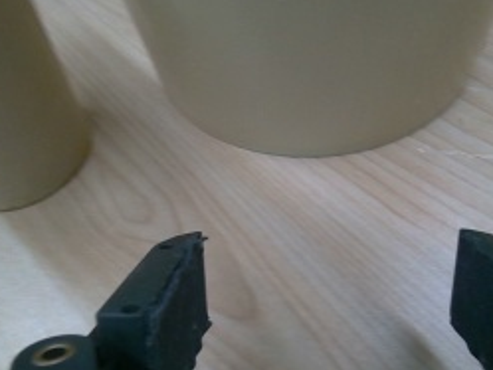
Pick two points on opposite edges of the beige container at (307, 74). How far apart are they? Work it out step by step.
Actual size ≈ 10.7 cm
Edge pixels: (159, 74), (466, 74)
Apparent size = 466 - 159 = 307 px
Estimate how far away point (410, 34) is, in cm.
11.6
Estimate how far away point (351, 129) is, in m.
0.141
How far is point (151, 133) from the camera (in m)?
0.163
